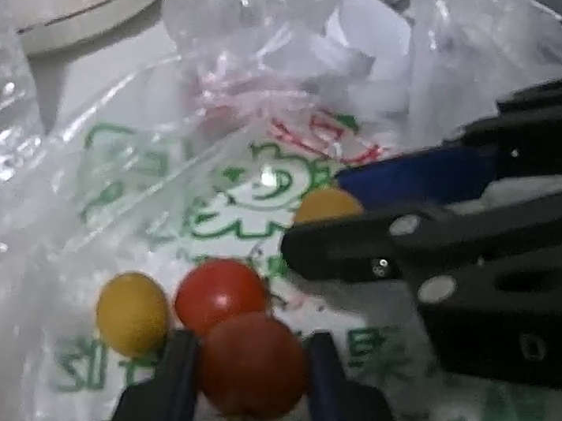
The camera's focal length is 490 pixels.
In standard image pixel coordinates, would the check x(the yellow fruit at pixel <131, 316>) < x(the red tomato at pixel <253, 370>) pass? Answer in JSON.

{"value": "yes"}

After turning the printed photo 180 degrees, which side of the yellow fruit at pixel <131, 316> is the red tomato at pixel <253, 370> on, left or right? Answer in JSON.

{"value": "left"}

